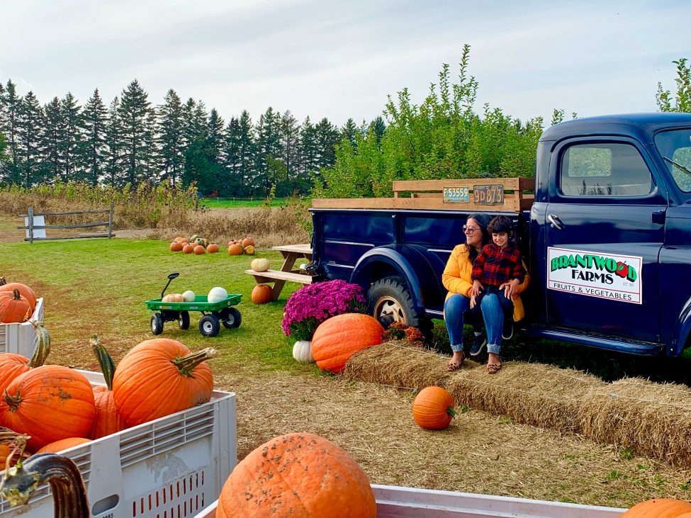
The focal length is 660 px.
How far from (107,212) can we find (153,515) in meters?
26.4

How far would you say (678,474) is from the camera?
3.84m

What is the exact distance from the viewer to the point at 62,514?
4.73ft

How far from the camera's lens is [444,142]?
10375mm

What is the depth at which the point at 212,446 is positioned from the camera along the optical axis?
300 cm

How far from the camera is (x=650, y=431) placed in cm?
404

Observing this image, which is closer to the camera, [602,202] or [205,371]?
[205,371]

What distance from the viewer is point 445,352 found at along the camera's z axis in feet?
21.9

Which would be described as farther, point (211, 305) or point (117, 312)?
point (117, 312)

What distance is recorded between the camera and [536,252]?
534cm

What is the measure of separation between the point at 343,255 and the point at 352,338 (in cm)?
140

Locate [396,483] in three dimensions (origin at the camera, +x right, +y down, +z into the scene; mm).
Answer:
(292, 1284, 3790)

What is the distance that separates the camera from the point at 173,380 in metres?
3.06

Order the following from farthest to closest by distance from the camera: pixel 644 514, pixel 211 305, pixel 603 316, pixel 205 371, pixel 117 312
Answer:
pixel 117 312
pixel 211 305
pixel 603 316
pixel 205 371
pixel 644 514

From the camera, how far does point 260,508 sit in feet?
6.31

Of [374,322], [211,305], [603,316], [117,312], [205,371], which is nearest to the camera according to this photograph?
[205,371]

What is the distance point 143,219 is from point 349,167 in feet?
60.7

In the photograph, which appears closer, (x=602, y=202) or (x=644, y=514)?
(x=644, y=514)

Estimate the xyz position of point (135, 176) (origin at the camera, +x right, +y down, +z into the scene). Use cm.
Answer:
(-2147, -846, 6791)

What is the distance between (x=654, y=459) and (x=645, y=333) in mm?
988

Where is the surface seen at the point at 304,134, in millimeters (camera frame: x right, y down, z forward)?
(-4658, -14072, 75301)

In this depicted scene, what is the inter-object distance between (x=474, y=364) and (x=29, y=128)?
74390 mm

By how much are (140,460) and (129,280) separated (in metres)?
10.8
